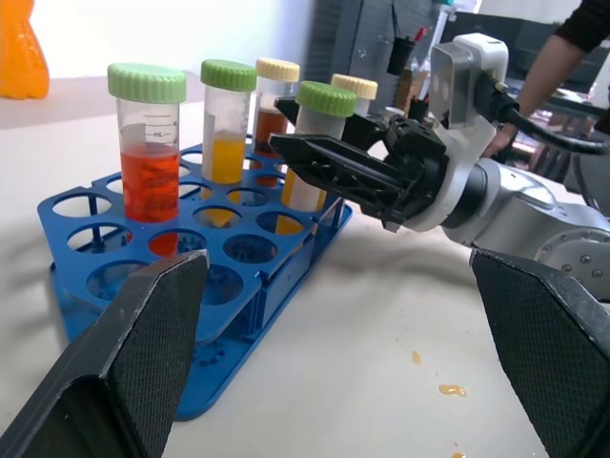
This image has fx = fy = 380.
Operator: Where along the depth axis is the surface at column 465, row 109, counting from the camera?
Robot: Somewhere near 0.203 metres.
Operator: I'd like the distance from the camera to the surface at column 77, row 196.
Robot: 0.214 metres or so.
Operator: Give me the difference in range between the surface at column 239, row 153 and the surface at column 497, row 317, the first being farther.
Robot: Close to 0.165 metres.
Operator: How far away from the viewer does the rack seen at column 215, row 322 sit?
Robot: Around 0.144 metres.
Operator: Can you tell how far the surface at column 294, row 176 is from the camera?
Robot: The camera is 0.230 metres from the surface at column 294, row 176.
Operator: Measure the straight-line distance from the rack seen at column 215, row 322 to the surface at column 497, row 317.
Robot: Roughly 0.098 metres.
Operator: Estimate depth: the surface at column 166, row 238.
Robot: Estimated at 0.197 metres.
